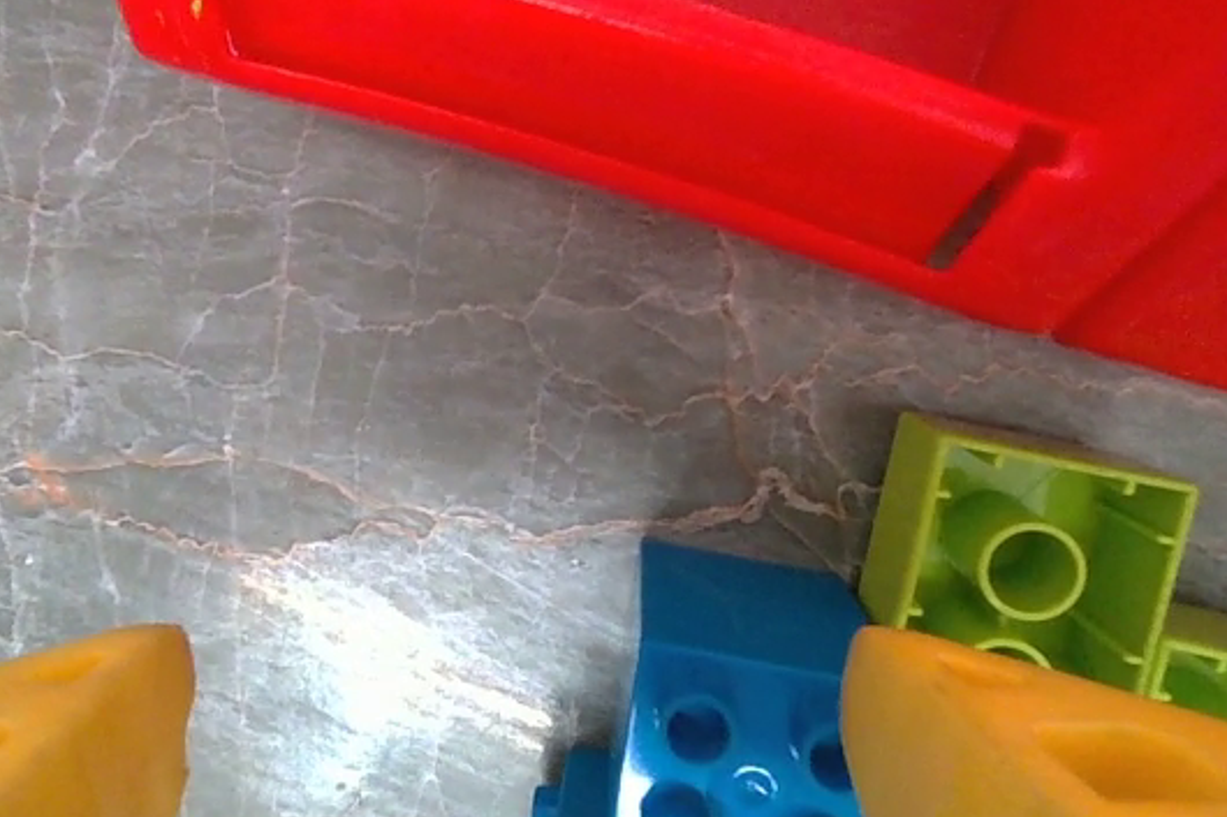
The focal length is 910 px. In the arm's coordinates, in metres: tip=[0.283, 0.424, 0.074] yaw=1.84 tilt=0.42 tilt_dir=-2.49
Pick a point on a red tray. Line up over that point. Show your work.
Red tray: pixel (913, 35)
Spot straight below the gripper: (575, 527)
Offset right in the picture ≈ 0.050 m
Offset up in the picture ≈ 0.075 m
Picture right, in the arm's axes = (cos(yaw), sin(yaw)) = (cos(1.84), sin(1.84)) = (-0.266, 0.964)
Picture up, in the arm's axes = (-sin(yaw), cos(yaw)) = (-0.964, -0.266)
Move = offset right × picture right + offset up × picture up = 0.050 × (-0.266, 0.964) + 0.075 × (-0.964, -0.266) = (-0.086, 0.028) m
Goal = tip + move = (0.283, 0.424) + (-0.086, 0.028) = (0.197, 0.452) m
Distance to move = √((-0.086)² + 0.028²) = 0.090 m
Lined up to begin with (within 0.02 m)? 0.090 ≥ 0.02, so no
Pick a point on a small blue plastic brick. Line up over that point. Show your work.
Small blue plastic brick: pixel (723, 795)
Spot straight below the gripper: (575, 527)
Offset right in the picture ≈ 0.022 m
Offset up in the picture ≈ -0.022 m
Picture right, in the arm's axes = (cos(yaw), sin(yaw)) = (cos(1.84), sin(1.84)) = (-0.266, 0.964)
Picture up, in the arm's axes = (-sin(yaw), cos(yaw)) = (-0.964, -0.266)
Move = offset right × picture right + offset up × picture up = 0.022 × (-0.266, 0.964) + (-0.022) × (-0.964, -0.266) = (0.015, 0.027) m
Goal = tip + move = (0.283, 0.424) + (0.015, 0.027) = (0.298, 0.451) m
Distance to move = √(0.015² + 0.027²) = 0.031 m
Lined up to begin with (within 0.02 m)? 0.031 ≥ 0.02, so no
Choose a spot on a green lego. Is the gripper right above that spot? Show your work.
Green lego: pixel (1026, 547)
Spot straight below the gripper: (575, 527)
Offset right in the picture ≈ 0.064 m
Offset up in the picture ≈ 0.003 m
Picture right, in the arm's axes = (cos(yaw), sin(yaw)) = (cos(1.84), sin(1.84)) = (-0.266, 0.964)
Picture up, in the arm's axes = (-sin(yaw), cos(yaw)) = (-0.964, -0.266)
Move = offset right × picture right + offset up × picture up = 0.064 × (-0.266, 0.964) + 0.003 × (-0.964, -0.266) = (-0.020, 0.061) m
Goal = tip + move = (0.283, 0.424) + (-0.020, 0.061) = (0.263, 0.485) m
Distance to move = √((-0.020)² + 0.061²) = 0.064 m
Lined up (within 0.02 m)? 0.064 ≥ 0.02, so no
